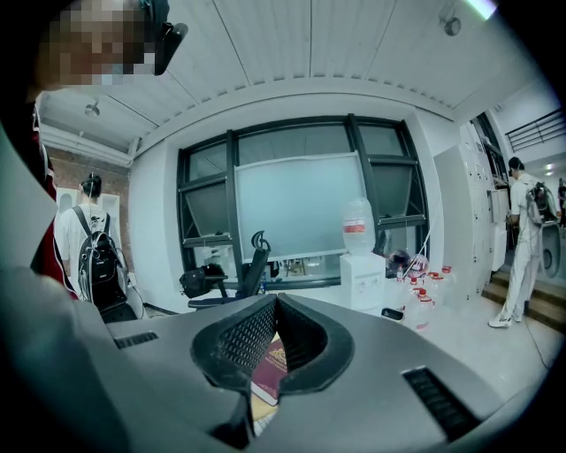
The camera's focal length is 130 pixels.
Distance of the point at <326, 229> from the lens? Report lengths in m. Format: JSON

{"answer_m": 1.56}

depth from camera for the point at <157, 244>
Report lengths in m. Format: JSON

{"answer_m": 1.46}

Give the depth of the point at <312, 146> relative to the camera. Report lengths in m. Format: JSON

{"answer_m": 1.62}

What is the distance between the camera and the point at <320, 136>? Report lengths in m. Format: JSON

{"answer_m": 1.60}

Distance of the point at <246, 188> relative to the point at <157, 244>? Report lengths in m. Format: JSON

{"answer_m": 1.45}

